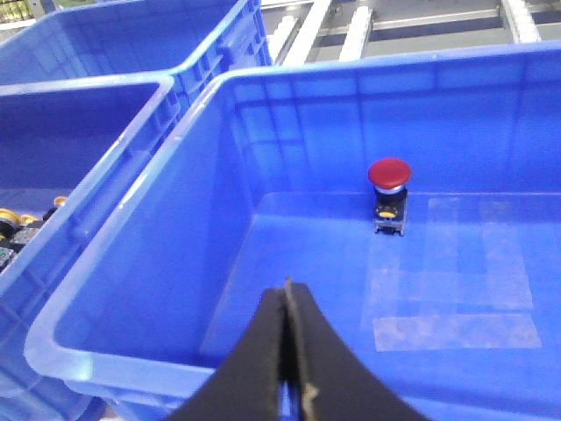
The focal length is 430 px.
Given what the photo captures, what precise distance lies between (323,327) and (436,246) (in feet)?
1.191

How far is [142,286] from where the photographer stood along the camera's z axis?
0.314m

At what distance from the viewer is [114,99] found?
1.632ft

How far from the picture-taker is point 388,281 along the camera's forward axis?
40.6cm

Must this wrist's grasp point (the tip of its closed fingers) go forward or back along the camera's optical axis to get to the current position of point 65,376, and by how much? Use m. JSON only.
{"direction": "forward", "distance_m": 0.097}

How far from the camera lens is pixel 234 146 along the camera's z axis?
461 mm

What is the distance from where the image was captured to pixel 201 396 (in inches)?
2.69

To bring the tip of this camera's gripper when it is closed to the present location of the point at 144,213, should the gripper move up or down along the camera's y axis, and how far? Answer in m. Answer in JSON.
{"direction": "up", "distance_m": 0.022}

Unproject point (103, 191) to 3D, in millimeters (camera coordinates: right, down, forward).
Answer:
(-143, -7, 356)

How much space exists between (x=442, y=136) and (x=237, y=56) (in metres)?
0.304

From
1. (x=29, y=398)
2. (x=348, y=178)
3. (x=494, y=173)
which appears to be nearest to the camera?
(x=29, y=398)

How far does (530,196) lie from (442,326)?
0.180 metres

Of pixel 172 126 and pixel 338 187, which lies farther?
pixel 338 187

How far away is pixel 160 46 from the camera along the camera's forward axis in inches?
31.97

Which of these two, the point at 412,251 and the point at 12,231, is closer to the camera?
the point at 412,251

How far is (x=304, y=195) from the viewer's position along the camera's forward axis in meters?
0.517

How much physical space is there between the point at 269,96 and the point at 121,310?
9.93 inches

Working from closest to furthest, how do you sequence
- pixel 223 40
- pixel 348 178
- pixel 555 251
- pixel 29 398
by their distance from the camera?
pixel 29 398 → pixel 555 251 → pixel 348 178 → pixel 223 40

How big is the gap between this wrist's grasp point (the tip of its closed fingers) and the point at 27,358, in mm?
176

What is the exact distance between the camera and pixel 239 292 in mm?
433

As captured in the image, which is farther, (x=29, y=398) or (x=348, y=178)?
(x=348, y=178)

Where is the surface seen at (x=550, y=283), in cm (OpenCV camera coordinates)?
(23.2, 7.1, 37.1)

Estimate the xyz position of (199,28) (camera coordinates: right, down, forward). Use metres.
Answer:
(-0.139, -0.304, 0.767)

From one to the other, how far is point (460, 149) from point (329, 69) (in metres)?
0.152

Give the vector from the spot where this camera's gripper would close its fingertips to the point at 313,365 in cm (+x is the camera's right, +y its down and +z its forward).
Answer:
(0.3, -0.3, -4.0)

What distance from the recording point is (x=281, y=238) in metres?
0.475

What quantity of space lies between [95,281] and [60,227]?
69 millimetres
